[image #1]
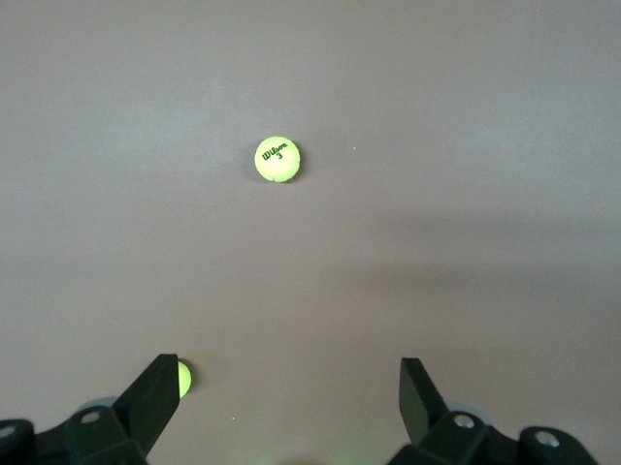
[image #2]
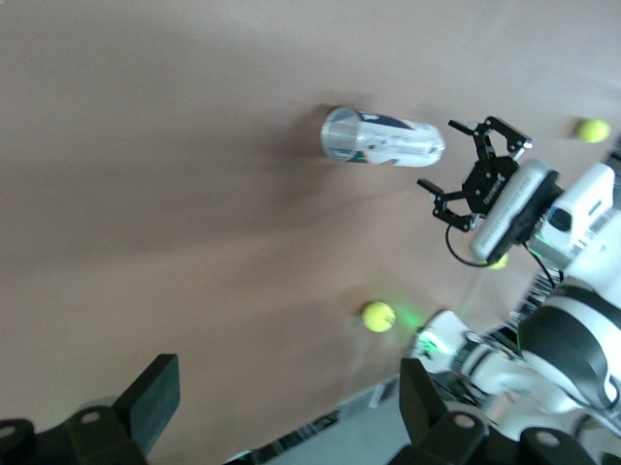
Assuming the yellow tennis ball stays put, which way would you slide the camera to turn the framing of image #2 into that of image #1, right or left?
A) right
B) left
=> A
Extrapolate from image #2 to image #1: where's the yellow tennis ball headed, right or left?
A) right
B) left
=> B
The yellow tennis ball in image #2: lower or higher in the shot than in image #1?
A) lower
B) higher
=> A
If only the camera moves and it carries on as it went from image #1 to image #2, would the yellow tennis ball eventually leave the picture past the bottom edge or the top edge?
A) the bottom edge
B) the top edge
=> A
